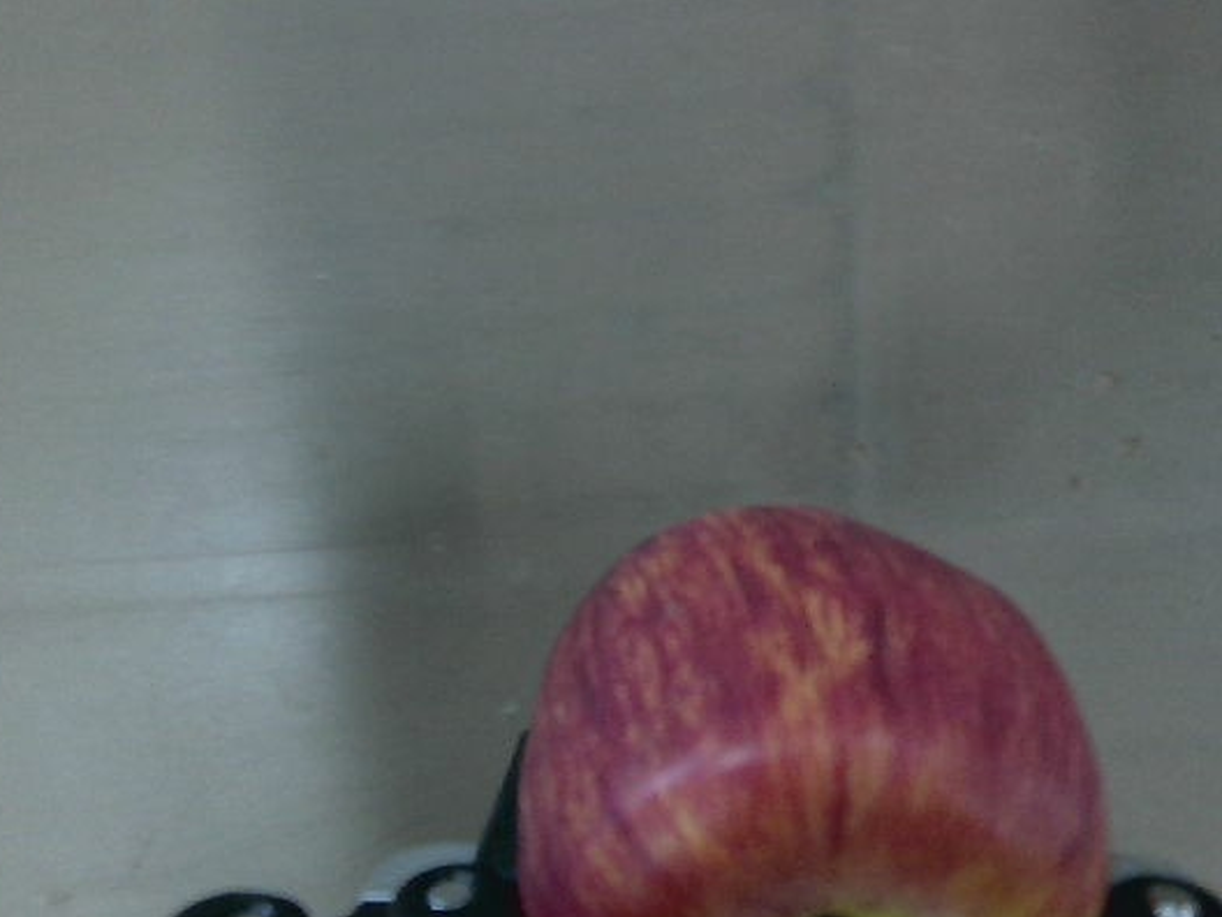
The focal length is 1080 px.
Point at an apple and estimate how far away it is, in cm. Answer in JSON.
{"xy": [808, 779], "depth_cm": 9.6}
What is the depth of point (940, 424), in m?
0.179
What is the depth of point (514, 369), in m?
0.179
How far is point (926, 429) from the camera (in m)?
0.180
